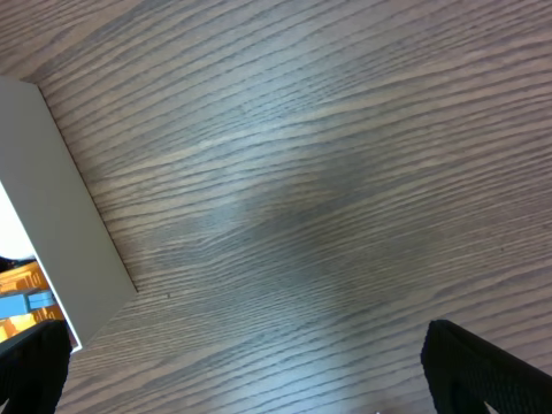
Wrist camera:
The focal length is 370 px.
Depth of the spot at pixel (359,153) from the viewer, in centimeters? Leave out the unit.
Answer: 28.8
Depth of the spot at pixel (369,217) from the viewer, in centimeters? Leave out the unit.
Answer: 29.5
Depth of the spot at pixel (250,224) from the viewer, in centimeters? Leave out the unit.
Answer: 29.7
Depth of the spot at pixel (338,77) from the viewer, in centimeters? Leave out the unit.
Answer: 28.0
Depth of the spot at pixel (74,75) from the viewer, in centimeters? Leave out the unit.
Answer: 28.1
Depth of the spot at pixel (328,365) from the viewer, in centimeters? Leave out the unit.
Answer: 31.3
